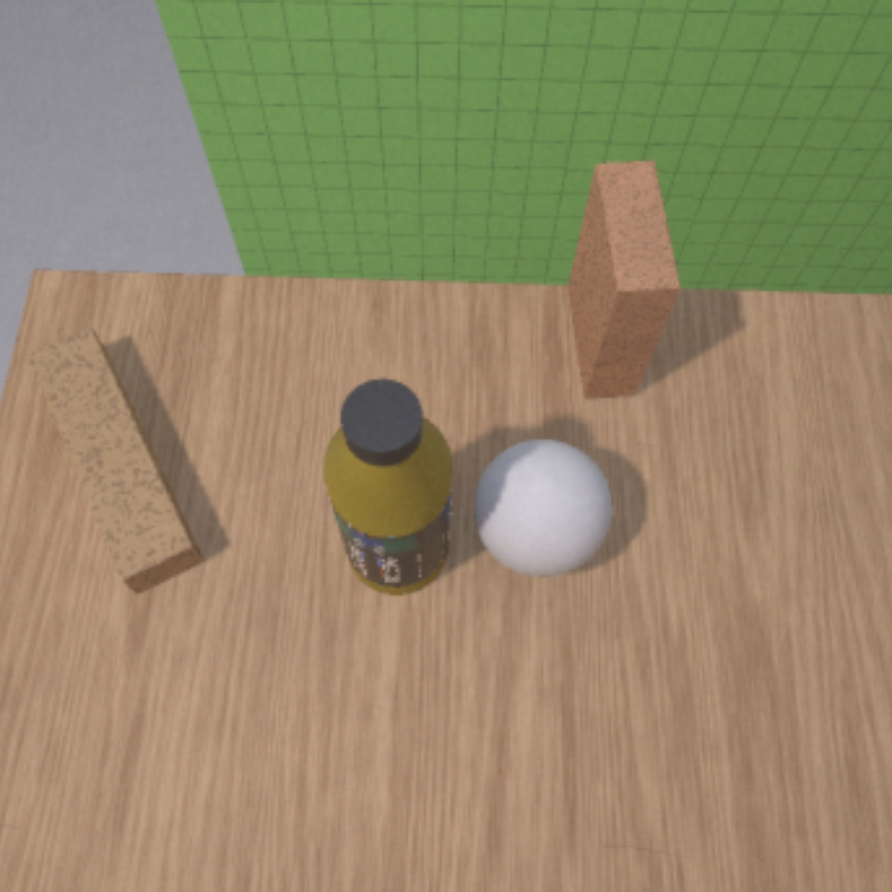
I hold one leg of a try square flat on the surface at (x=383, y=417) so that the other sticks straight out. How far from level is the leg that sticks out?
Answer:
90°
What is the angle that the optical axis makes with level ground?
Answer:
65°
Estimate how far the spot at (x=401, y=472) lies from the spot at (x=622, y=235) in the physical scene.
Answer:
16.4 centimeters
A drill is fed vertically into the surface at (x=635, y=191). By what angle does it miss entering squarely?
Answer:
0°
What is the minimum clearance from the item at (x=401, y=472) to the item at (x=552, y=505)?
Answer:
1.2 centimeters
